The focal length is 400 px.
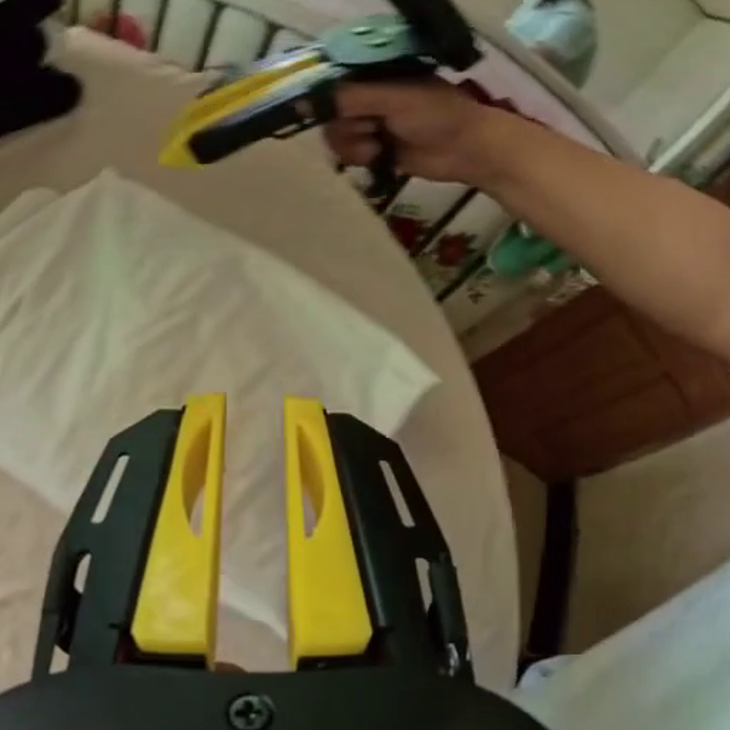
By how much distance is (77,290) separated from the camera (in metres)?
0.236

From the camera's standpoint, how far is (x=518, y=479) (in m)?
1.916

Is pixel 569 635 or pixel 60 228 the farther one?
pixel 569 635

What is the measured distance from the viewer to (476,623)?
1.016 ft

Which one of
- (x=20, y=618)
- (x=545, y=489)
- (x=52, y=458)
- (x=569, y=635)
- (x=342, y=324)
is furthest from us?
(x=545, y=489)

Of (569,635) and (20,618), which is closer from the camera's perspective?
(20,618)

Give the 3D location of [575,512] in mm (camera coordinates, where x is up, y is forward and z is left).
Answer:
(-698, 1871, -1104)

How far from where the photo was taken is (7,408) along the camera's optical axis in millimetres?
175

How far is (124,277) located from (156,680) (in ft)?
0.961

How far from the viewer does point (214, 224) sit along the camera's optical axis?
0.339 metres

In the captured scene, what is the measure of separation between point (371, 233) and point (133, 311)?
29.6 cm

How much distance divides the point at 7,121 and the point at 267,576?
0.472 m

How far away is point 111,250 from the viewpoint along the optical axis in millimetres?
267

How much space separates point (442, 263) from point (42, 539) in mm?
1041

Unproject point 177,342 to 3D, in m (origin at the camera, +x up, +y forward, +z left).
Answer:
(0.018, 0.265, 0.131)

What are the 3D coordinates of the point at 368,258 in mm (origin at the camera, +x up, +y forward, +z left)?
(115, 439, -7)

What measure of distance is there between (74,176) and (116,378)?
21.4cm

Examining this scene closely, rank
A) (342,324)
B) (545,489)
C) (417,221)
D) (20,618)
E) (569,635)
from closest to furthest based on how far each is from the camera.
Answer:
(20,618)
(342,324)
(417,221)
(569,635)
(545,489)

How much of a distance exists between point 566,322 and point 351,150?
1234 mm

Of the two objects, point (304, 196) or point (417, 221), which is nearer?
point (304, 196)

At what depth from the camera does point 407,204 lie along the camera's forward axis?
0.972 metres

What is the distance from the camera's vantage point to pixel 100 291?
0.247 metres

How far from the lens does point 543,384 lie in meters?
1.509
